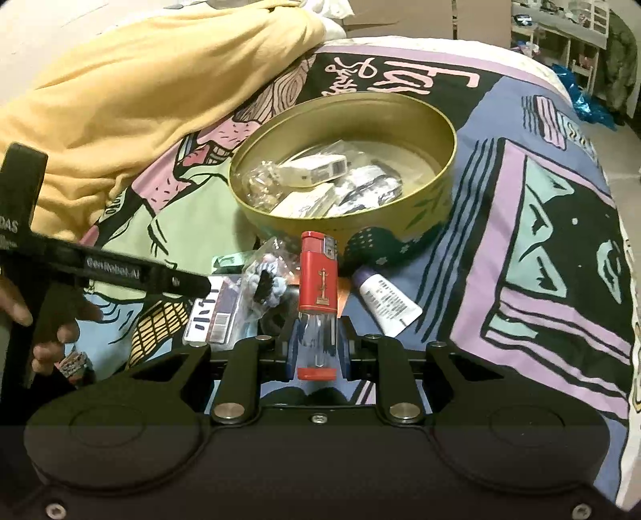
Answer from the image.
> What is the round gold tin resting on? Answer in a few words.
A colorful patterned bedspread
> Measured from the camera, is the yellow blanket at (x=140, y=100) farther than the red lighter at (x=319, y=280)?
yes
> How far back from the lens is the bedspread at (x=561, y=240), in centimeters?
24.9 centimetres
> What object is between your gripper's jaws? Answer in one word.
Lighter
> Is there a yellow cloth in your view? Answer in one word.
Yes
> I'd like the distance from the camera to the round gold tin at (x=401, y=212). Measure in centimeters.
24.9 centimetres
